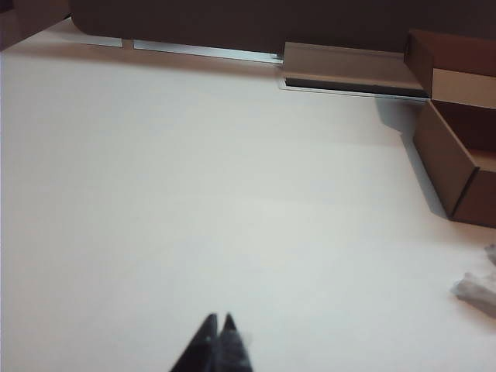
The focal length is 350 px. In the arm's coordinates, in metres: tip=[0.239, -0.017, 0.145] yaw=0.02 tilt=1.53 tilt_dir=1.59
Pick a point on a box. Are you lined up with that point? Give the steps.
Box: pixel (457, 154)
Where the gripper would land if lowered straight down: below the picture
Error right in the picture ~ 0.218 m
Error up in the picture ~ 0.266 m
Picture right, in the arm's axes = (cos(yaw), sin(yaw)) = (cos(0.02), sin(0.02)) = (1.000, 0.020)
Picture up, in the arm's axes = (-sin(yaw), cos(yaw)) = (-0.020, 1.000)
Move = error right * picture right + error up * picture up = 0.218 * (1.000, 0.020) + 0.266 * (-0.020, 1.000) = (0.213, 0.270) m
New position = tip + move = (0.239, -0.017) + (0.213, 0.270) = (0.452, 0.253) m
Length of the move = sqrt(0.213**2 + 0.270**2) = 0.344 m
Lined up (within 0.02 m)? 0.344 >= 0.02, so no
